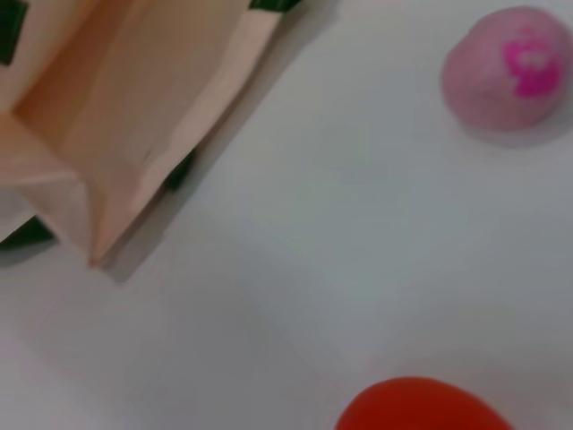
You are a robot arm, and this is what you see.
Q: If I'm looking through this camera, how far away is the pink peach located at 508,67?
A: 10.6 in
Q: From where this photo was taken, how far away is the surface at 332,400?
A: 10.8 in
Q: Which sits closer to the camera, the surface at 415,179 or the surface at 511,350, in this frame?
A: The surface at 511,350
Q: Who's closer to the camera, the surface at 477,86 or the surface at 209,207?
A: The surface at 477,86
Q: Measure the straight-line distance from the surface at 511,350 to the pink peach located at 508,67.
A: 5.4 in
